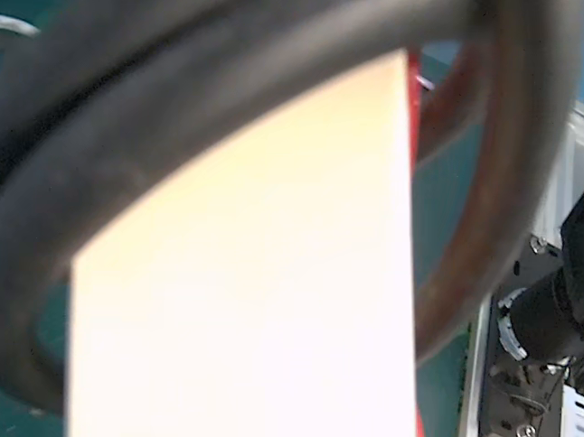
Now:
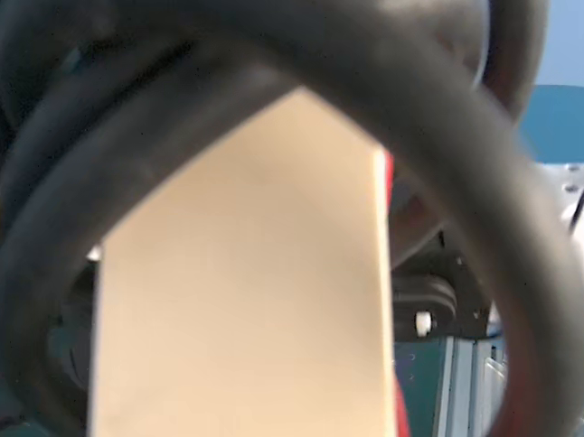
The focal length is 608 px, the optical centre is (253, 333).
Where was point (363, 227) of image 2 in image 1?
moved
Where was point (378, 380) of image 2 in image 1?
moved
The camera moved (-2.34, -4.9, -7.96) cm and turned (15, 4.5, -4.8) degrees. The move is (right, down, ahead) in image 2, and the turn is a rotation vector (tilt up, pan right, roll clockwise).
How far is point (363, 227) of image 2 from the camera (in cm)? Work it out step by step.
Same point in image 1: it moved, so can't triangulate
Depth: about 6.1 cm
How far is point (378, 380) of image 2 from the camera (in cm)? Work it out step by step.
Same point in image 1: it moved, so can't triangulate
Depth: about 5.8 cm
